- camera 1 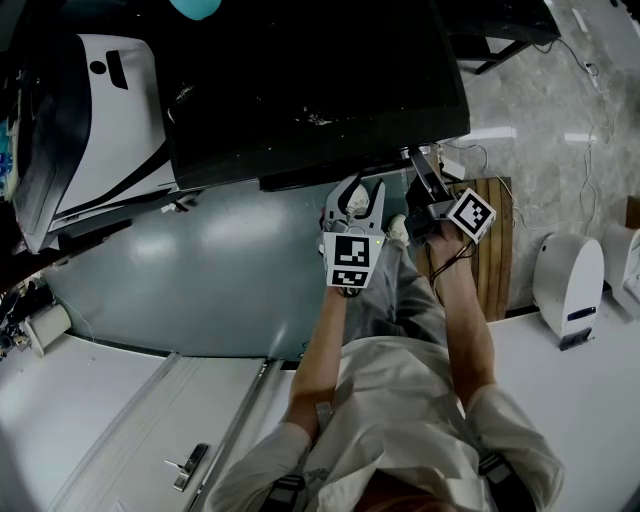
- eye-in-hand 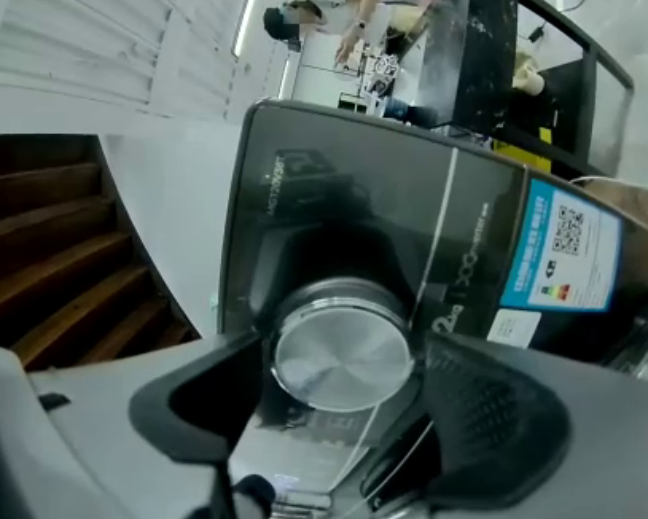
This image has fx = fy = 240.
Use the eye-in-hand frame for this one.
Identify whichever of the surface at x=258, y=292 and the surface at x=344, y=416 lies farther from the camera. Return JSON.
{"value": "surface at x=344, y=416"}
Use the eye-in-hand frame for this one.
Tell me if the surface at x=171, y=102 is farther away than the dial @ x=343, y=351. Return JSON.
{"value": true}
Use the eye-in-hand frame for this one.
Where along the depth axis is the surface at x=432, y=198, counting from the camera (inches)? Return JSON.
{"value_in": 3.7}
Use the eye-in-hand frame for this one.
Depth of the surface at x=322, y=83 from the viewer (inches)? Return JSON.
{"value_in": 203.3}
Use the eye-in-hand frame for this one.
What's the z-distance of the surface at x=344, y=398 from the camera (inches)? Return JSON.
{"value_in": 4.9}
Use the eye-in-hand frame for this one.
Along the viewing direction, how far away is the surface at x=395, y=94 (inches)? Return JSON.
{"value_in": 36.8}
